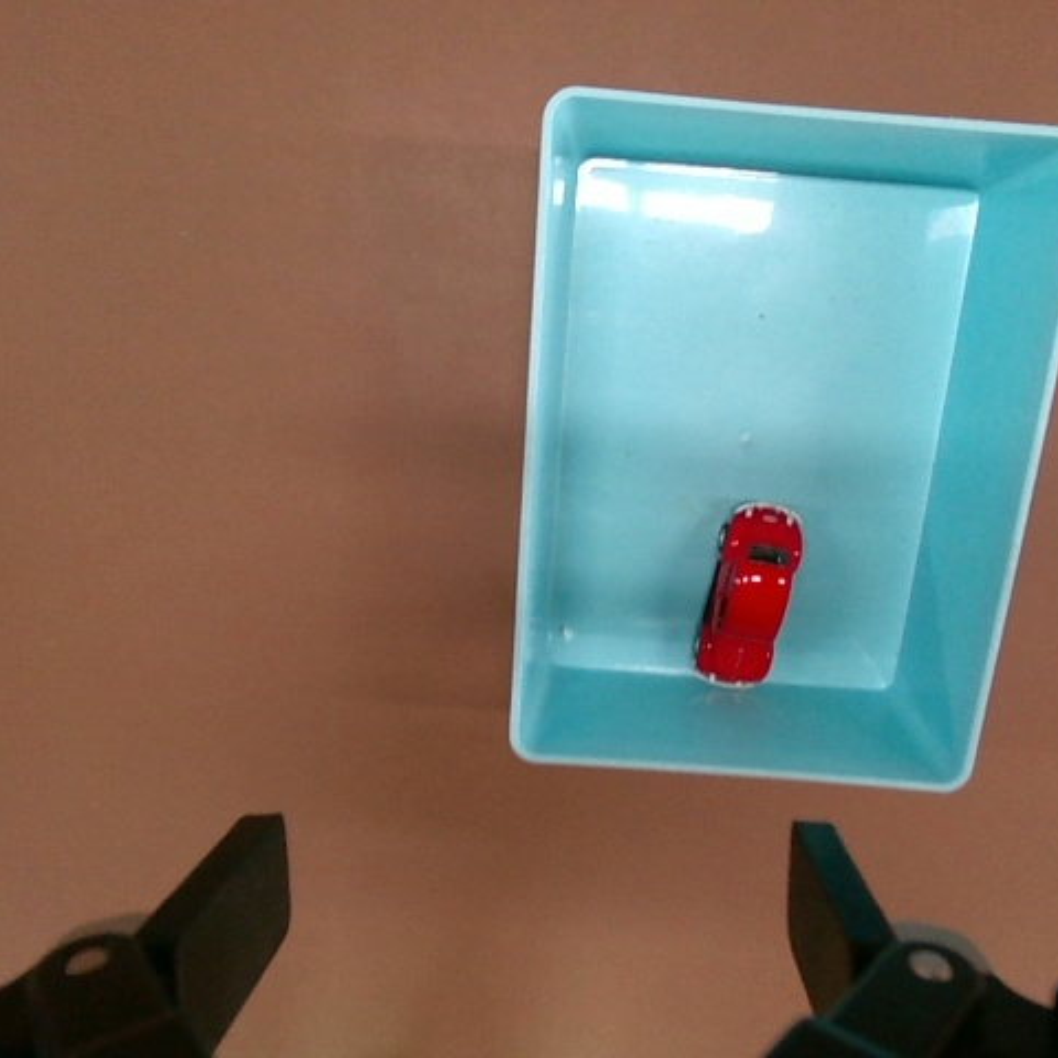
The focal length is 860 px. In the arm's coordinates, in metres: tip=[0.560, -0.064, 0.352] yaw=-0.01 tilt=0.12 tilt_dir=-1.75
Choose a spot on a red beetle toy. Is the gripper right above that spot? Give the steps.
Red beetle toy: pixel (761, 538)
Spot straight below the gripper: (590, 495)
Error right in the image ~ 0.097 m
Error up in the image ~ -0.019 m
Image right, in the arm's axes = (cos(yaw), sin(yaw)) = (cos(-0.01), sin(-0.01)) = (1.000, -0.010)
Image up, in the arm's axes = (-sin(yaw), cos(yaw)) = (0.010, 1.000)
Move = error right * image right + error up * image up = 0.097 * (1.000, -0.010) + (-0.019) * (0.010, 1.000) = (0.097, -0.020) m
Goal = tip + move = (0.560, -0.064) + (0.097, -0.020) = (0.657, -0.084) m
Length of the move = sqrt(0.097**2 + (-0.020)**2) = 0.099 m
Lined up (within 0.02 m)? 0.099 >= 0.02, so no
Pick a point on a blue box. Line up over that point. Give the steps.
Blue box: pixel (801, 309)
Spot straight below the gripper: (590, 495)
Error right in the image ~ 0.121 m
Error up in the image ~ 0.106 m
Image right, in the arm's axes = (cos(yaw), sin(yaw)) = (cos(-0.01), sin(-0.01)) = (1.000, -0.010)
Image up, in the arm's axes = (-sin(yaw), cos(yaw)) = (0.010, 1.000)
Move = error right * image right + error up * image up = 0.121 * (1.000, -0.010) + 0.106 * (0.010, 1.000) = (0.122, 0.105) m
Goal = tip + move = (0.560, -0.064) + (0.122, 0.105) = (0.682, 0.041) m
Length of the move = sqrt(0.122**2 + 0.105**2) = 0.161 m
Already lined up (within 0.02 m)? 0.161 >= 0.02, so no
